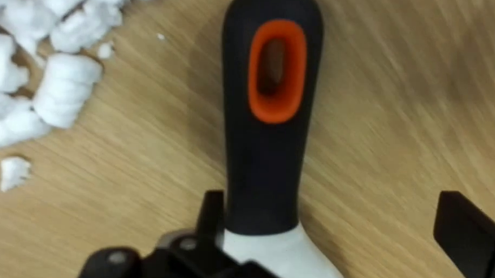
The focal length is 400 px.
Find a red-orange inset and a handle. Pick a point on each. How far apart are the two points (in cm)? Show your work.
Red-orange inset: pixel (274, 106), depth: about 15.1 cm
Handle: pixel (274, 14), depth: about 13.0 cm
Difference across the image: about 2.7 cm
Depth difference = 15.1 - 13.0 = 2.1 cm
Distance = sqrt(difference across the image^2 + depth difference^2) = sqrt(2.7^2 + 2.1^2) = 3.4 cm
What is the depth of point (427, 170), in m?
0.215
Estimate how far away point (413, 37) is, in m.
0.167
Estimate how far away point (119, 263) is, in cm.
10.4
